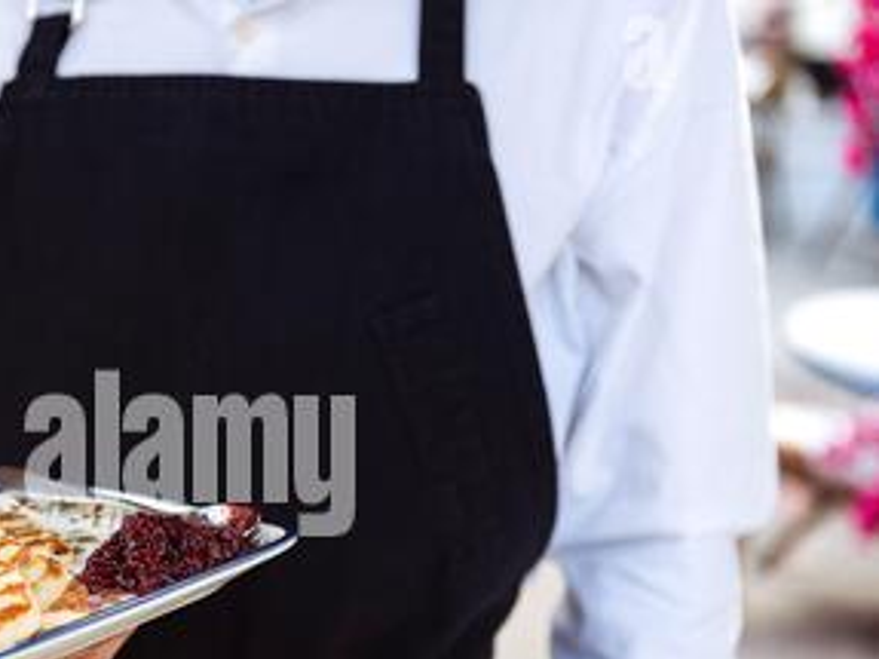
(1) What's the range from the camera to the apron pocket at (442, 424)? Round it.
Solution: approx. 1.4 m
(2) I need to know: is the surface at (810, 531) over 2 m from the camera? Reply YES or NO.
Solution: YES
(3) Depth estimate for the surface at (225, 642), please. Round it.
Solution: approx. 1.4 m
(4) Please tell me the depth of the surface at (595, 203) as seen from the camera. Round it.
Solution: approx. 1.4 m
